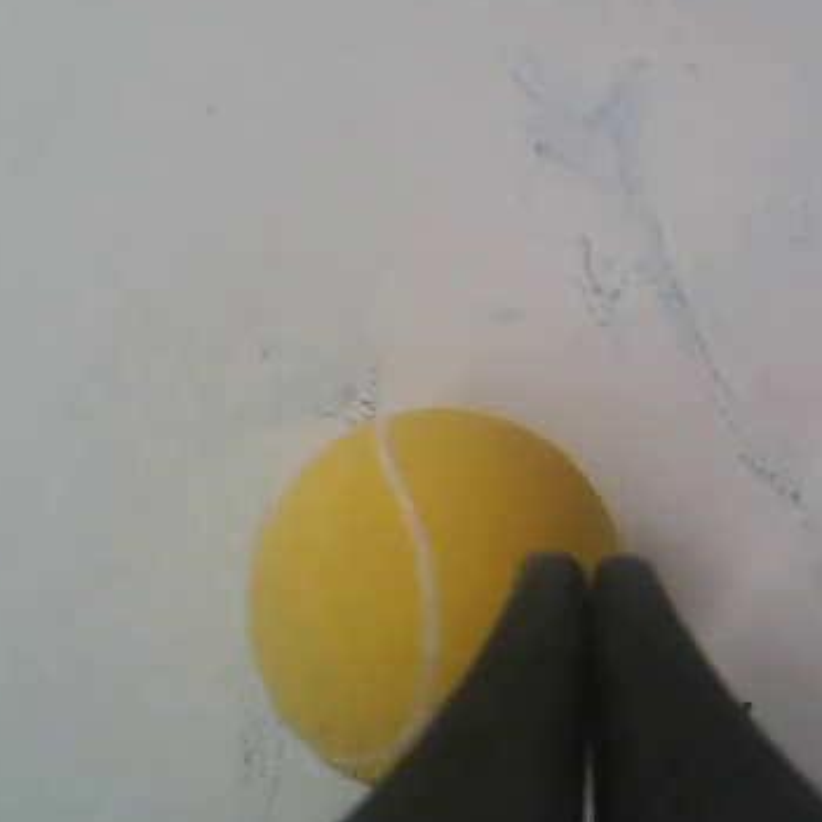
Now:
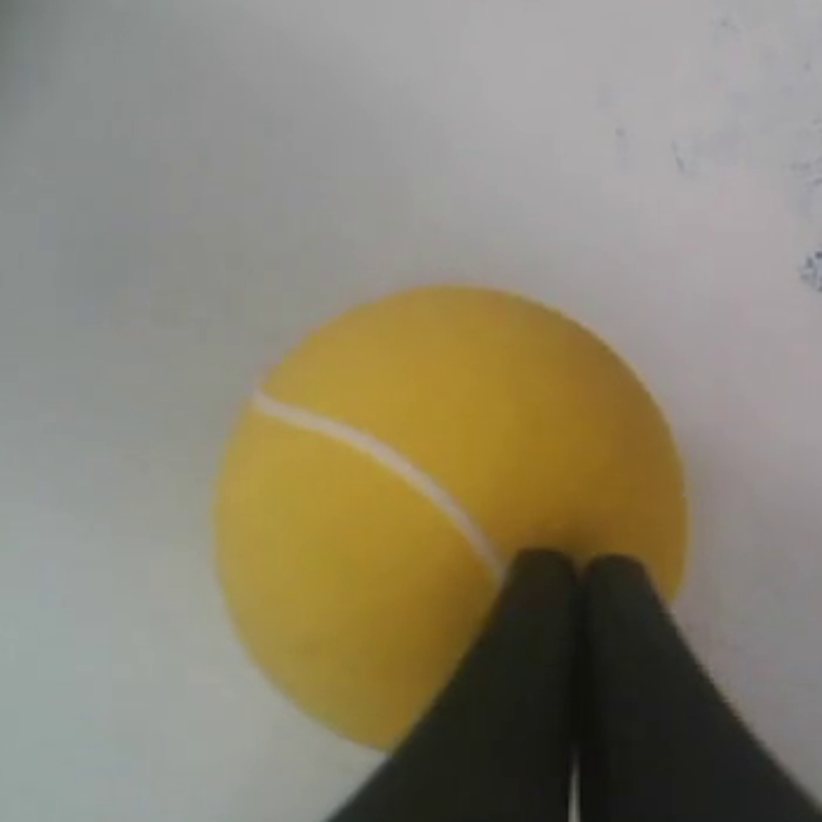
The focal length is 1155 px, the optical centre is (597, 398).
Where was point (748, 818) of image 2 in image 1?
on the gripper
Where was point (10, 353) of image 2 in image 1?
out of view
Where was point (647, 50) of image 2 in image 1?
out of view
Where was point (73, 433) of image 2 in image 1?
out of view
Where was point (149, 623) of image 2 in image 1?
out of view
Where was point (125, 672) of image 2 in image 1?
out of view
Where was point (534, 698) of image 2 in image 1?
on the gripper
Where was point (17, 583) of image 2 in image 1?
out of view
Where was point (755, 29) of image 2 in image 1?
out of view
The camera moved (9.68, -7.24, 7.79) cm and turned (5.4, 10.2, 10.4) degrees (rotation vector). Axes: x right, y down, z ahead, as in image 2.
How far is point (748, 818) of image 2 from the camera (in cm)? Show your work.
In image 1: it moves with the camera, so can't triangulate
Estimated depth ≈ 7.7 cm
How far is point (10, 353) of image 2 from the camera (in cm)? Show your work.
In image 1: out of view, so can't triangulate
Estimated depth ≈ 16.9 cm
